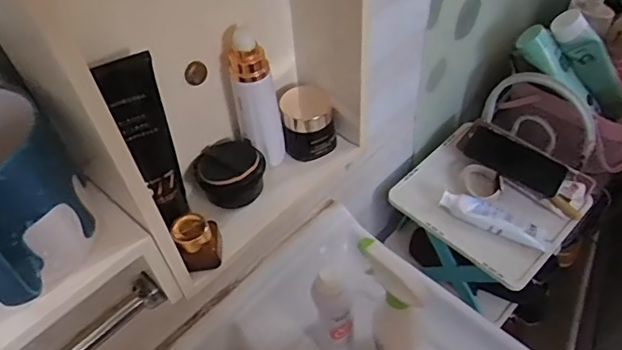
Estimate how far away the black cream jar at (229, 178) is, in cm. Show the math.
Opposite edges: (192, 168), (265, 168)
Actual span ≈ 6.9 cm
Apparent span = 265 − 192 = 73 px
Focal length ≈ 510 px
Distance from the camera = focal length × actual span ÷ apparent span = 510 × 6.9 ÷ 73 = 48.2 cm
